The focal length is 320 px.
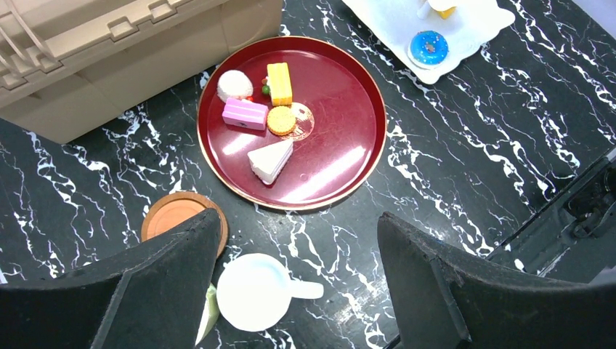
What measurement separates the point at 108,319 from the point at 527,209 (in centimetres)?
60.3

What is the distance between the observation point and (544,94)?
568 millimetres

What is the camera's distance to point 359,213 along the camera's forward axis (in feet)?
1.61

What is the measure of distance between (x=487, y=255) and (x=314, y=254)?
0.27m

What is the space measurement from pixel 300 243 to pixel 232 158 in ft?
0.56

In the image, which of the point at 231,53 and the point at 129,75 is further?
the point at 231,53

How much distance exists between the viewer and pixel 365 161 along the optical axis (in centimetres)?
50.8

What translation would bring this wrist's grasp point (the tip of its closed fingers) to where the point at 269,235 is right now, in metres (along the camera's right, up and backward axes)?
(-0.046, -0.070, -0.324)

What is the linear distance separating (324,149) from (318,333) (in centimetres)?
27.5

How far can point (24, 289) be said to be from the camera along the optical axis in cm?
4.5

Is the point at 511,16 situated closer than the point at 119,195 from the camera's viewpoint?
No

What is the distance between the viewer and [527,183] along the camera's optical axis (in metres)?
0.52

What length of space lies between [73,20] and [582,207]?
2.469 feet

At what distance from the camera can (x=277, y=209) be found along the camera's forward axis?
0.48 metres

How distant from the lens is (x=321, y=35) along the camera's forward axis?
574 millimetres

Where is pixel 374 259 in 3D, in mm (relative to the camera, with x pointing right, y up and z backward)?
(109, -124, -472)

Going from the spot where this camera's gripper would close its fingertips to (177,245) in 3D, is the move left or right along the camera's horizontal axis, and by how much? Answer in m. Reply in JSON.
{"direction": "left", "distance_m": 0.037}

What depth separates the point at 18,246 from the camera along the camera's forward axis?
448mm

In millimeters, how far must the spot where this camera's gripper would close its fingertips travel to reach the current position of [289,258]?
333

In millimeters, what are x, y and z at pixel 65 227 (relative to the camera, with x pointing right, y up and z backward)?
(-351, -73, -459)

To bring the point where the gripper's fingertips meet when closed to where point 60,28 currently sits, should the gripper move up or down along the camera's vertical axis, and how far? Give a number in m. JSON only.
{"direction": "up", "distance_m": 0.175}

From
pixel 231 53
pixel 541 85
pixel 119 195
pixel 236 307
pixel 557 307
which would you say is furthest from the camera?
pixel 541 85

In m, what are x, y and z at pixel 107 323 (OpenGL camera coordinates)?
(-0.040, -0.030, -0.065)

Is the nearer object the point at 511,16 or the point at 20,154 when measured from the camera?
the point at 20,154

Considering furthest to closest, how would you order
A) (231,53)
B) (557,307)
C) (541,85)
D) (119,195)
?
(541,85)
(231,53)
(119,195)
(557,307)

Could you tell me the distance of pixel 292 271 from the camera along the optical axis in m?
0.46

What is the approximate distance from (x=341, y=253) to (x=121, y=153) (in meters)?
0.38
